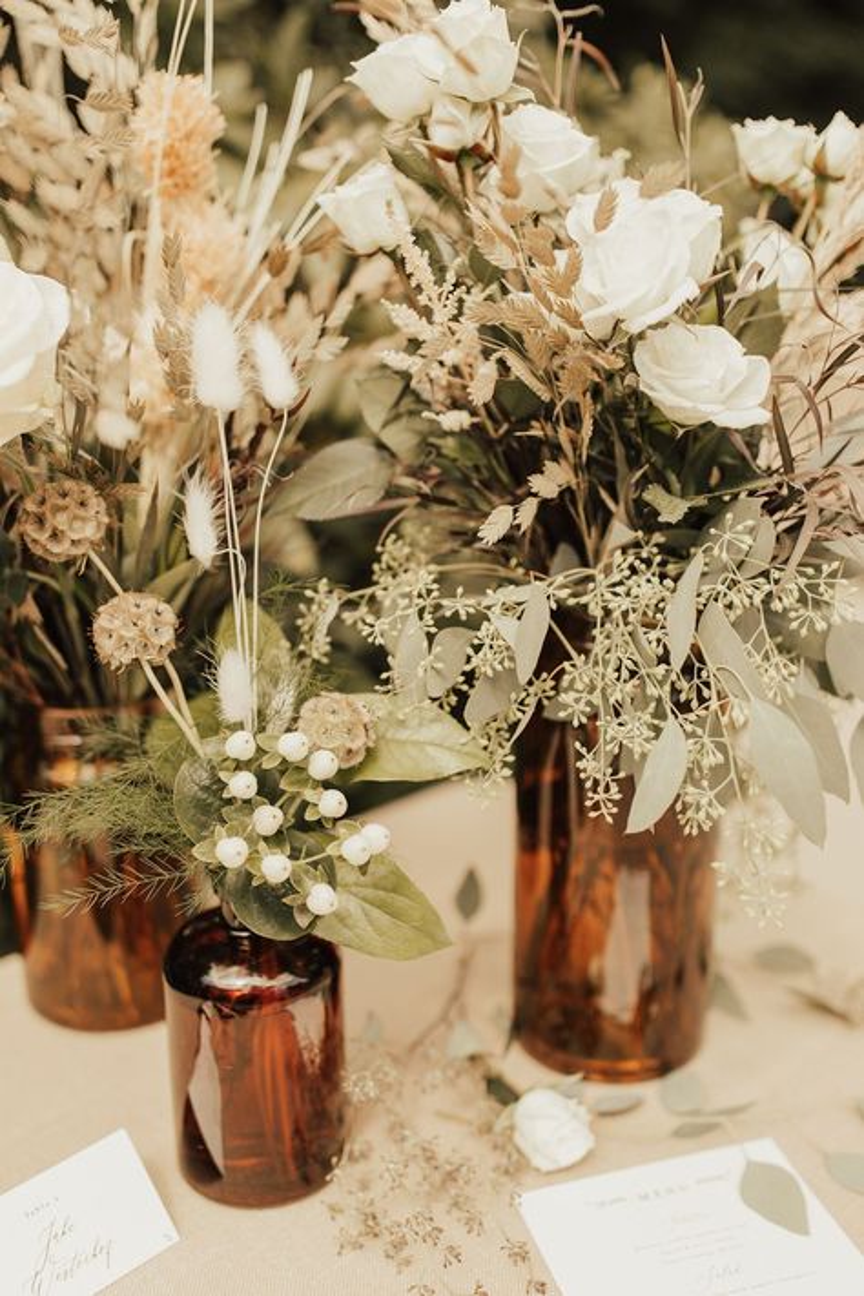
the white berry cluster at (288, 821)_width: 2 inches
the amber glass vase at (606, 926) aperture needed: 3 inches
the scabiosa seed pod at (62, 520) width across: 1 inch
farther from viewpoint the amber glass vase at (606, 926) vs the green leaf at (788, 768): The amber glass vase
